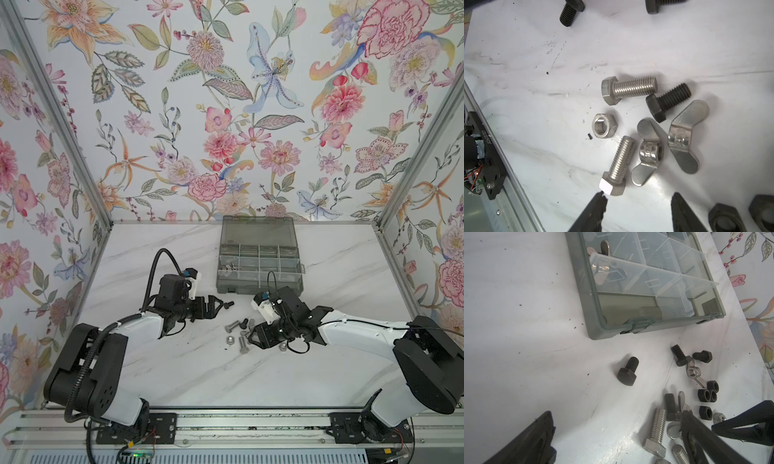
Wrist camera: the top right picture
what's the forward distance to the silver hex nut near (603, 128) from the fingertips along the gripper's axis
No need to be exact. Roughly 70 mm.
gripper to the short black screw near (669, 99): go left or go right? Going by the photo, right.
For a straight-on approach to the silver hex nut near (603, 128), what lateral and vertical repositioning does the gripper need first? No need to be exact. You'd go 33 mm left and 11 mm up.
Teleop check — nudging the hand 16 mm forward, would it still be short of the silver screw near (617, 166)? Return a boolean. true
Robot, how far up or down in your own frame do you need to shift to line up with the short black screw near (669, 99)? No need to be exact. I'd say 50 mm up.
